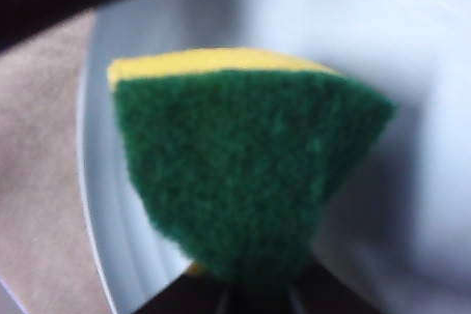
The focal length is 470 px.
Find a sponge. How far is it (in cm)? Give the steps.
Location: (243, 137)
Edges: (108, 77), (323, 200)
Span in pixels = sqrt((323 - 108)^2 + (200 - 77)^2) = 248 px
True span: about 4.8 cm
Depth = focal length * true span / span in pixels = 470 * 4.8 / 248 = 9.1 cm
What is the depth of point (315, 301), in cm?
8.7
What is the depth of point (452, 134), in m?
0.122
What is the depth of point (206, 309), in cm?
8.4
